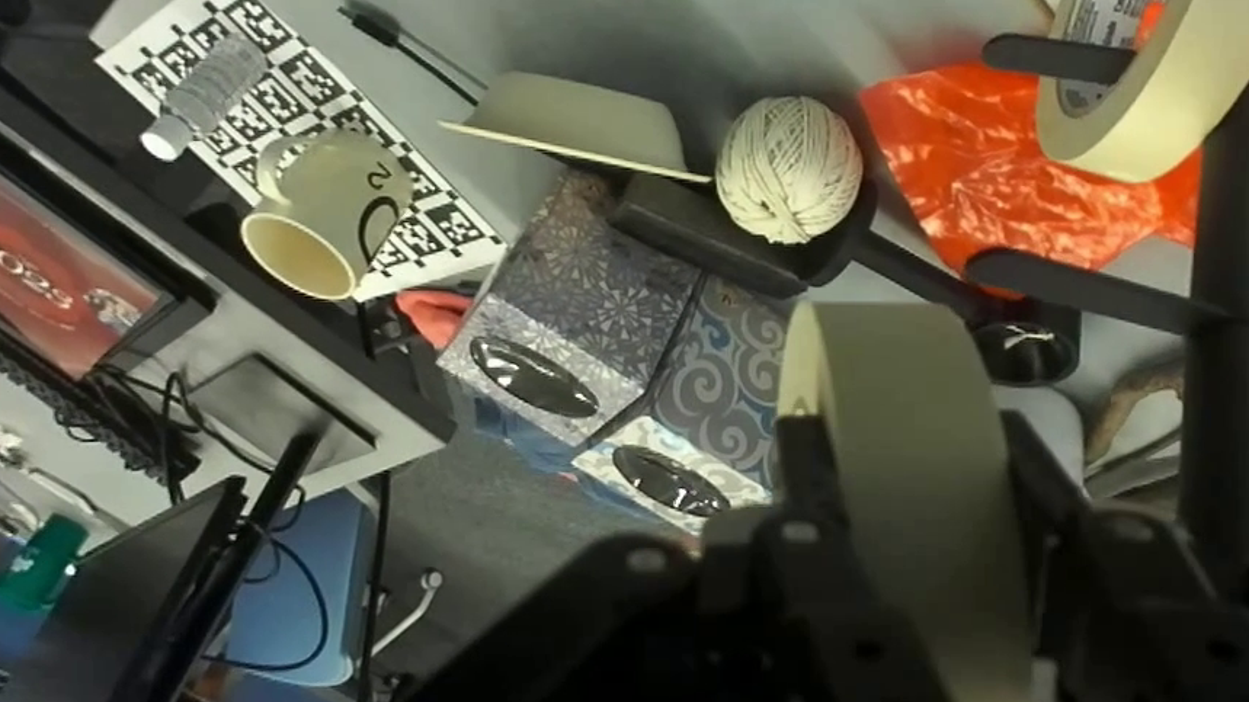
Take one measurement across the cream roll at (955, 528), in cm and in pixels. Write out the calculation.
Physical size ≈ 6.6 cm
Opposite edges: (837, 303), (1031, 672)
Size in pixels = √((1031 − 837)² + (672 − 303)²) = 417 px
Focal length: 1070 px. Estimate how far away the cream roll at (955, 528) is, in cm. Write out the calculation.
Depth = focal length × physical size / size in pixels = 1070 × 6.6 / 417 = 16.9 cm
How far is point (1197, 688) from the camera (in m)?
0.092
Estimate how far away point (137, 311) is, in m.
1.092
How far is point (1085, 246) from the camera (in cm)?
59.2
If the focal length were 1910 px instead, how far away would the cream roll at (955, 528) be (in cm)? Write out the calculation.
Depth = focal length × physical size / size in pixels = 1910 × 6.6 / 417 = 30.2 cm
